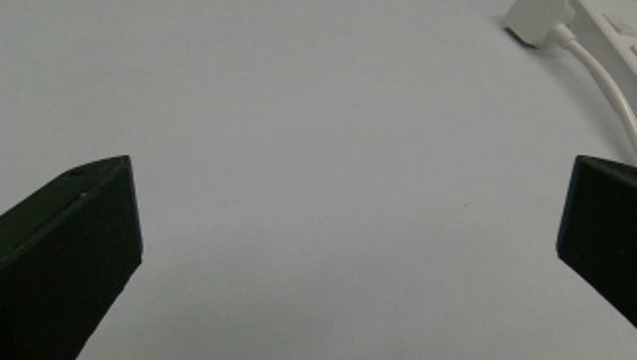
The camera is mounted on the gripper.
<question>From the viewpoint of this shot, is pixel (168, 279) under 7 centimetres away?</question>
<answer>no</answer>
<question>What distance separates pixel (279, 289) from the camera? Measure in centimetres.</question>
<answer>about 15.9 centimetres</answer>
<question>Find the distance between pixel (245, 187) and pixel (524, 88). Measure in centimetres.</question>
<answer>about 19.4 centimetres</answer>
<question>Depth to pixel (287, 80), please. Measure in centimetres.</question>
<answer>about 23.8 centimetres</answer>
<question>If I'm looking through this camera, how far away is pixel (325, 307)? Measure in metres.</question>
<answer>about 0.157 metres</answer>
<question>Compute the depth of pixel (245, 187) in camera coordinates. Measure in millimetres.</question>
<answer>about 186 millimetres</answer>
